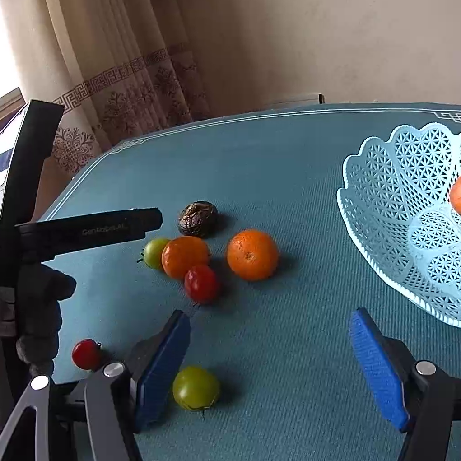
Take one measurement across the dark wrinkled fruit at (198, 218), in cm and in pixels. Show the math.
Physical span ~ 3.8 cm
Opposite edges: (178, 217), (217, 220)
Apparent span = sqrt((217 - 178)**2 + (220 - 217)**2) = 39 px
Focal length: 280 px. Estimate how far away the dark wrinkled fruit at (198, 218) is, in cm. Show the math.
Distance from the camera = focal length * physical span / apparent span = 280 * 3.8 / 39 = 27.3 cm
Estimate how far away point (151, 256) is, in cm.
23.4
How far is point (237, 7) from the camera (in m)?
0.952
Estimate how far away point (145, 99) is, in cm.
80.9
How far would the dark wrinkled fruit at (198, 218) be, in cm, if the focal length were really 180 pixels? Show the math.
Distance from the camera = focal length * physical span / apparent span = 180 * 3.8 / 39 = 17.5 cm
